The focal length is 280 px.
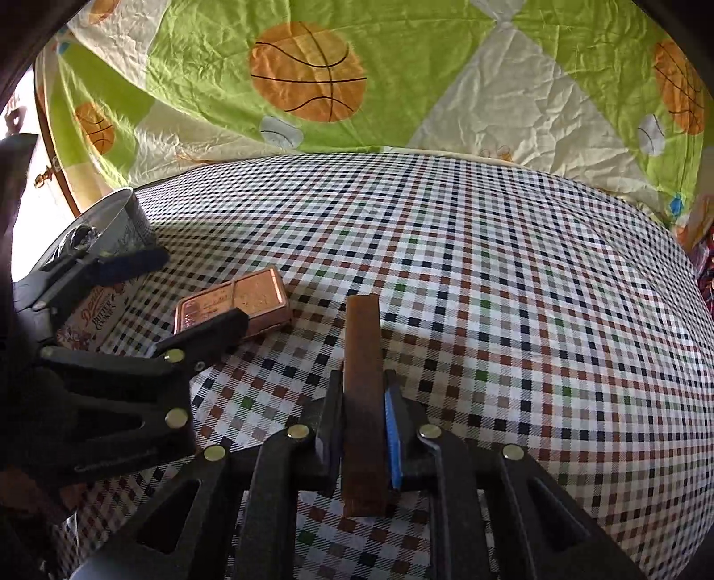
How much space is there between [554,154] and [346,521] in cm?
42.7

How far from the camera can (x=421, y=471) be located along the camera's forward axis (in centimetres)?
6.3

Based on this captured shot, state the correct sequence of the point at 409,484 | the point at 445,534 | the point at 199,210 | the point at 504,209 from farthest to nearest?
the point at 199,210 → the point at 504,209 → the point at 409,484 → the point at 445,534

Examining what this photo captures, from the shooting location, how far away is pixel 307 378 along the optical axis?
0.133 meters

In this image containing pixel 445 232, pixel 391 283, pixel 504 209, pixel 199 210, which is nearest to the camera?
pixel 391 283

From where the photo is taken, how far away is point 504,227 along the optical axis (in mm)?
215

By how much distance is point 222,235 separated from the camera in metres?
0.238

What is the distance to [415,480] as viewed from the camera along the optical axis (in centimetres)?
6.1

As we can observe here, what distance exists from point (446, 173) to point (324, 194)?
148 millimetres

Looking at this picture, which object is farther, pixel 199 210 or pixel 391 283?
pixel 199 210

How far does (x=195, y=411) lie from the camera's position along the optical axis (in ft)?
0.389

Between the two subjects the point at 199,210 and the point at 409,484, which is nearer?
the point at 409,484

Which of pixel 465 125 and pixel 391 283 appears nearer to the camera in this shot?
pixel 391 283

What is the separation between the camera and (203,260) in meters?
0.212

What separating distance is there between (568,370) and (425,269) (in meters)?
0.115

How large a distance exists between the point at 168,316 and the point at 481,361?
0.213 meters

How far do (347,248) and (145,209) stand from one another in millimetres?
386

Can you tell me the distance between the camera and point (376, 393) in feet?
0.335

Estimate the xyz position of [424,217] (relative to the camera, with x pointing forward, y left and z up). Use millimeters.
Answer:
(228, -58, 63)

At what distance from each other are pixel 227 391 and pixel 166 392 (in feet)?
0.190

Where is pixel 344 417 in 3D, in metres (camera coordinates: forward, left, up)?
(0.095, 0.005, -0.048)

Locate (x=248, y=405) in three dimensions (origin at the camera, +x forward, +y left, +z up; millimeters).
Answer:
(123, 56, -58)

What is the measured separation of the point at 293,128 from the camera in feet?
1.131
